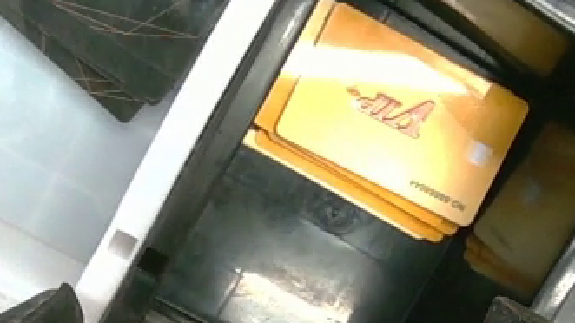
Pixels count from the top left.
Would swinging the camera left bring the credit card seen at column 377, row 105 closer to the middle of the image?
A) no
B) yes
A
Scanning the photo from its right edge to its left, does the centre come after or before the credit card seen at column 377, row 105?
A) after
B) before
A
